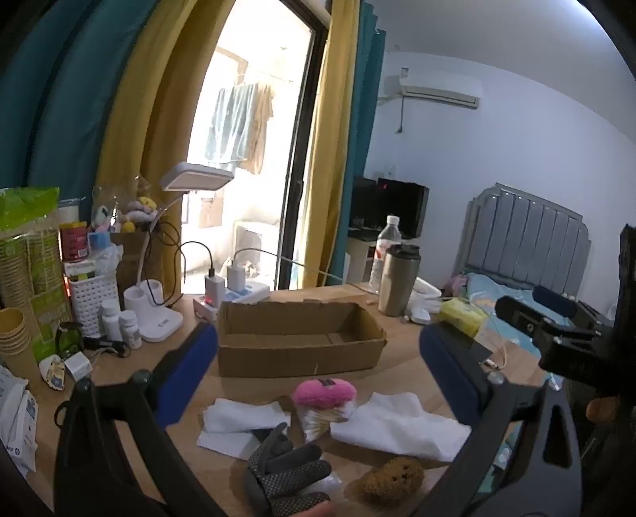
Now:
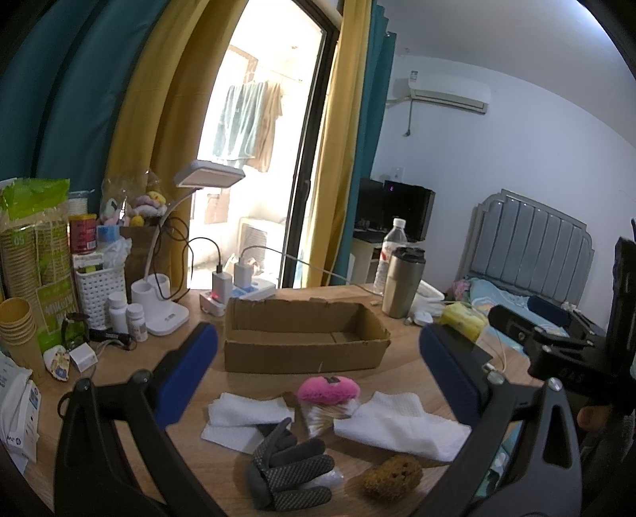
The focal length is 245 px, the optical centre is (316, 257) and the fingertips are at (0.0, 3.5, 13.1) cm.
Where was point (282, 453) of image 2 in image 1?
[277, 459]
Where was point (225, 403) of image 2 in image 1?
[220, 408]
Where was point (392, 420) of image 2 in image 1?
[391, 421]
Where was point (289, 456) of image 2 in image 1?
[285, 462]
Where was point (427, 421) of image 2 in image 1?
[427, 421]
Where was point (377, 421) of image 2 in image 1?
[375, 423]
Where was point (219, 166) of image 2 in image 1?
[207, 169]
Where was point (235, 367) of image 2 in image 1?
[230, 372]
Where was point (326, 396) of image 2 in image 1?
[321, 399]
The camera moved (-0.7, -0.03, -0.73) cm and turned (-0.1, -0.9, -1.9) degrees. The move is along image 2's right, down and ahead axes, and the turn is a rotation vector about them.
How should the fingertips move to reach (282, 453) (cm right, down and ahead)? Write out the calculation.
Same point in image 1: (277, 459)
Lens distortion: too large to triangulate
Estimated depth ≈ 17.1 cm
Right of the camera ≈ -3.2 cm
Down from the camera ≈ 18.3 cm
From the fingertips = (right, down, depth) − fingertips = (-3.2, 18.3, 17.1) − (0.0, 3.5, 13.1) = (-3.2, 14.8, 4.0) cm
Between the fingers? no
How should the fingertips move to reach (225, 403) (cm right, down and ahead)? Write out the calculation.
Same point in image 1: (220, 408)
Lens distortion: too large to triangulate
Estimated depth ≈ 24.8 cm
Right of the camera ≈ -11.2 cm
Down from the camera ≈ 18.1 cm
From the fingertips = (right, down, depth) − fingertips = (-11.2, 18.1, 24.8) − (0.0, 3.5, 13.1) = (-11.2, 14.6, 11.7) cm
Between the fingers? no
